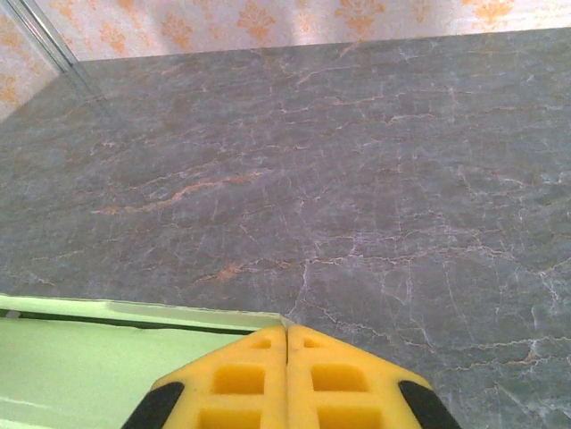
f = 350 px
Question: What's the distance to the surface at (242, 232) from the camera position?
Answer: Roughly 28.6cm

Question: What's the depth of the surface at (202, 254) in this frame?
Answer: Roughly 28.3cm

Question: Does the surface at (476, 80) or the surface at (172, 383) sit farther from the camera?
Answer: The surface at (476, 80)

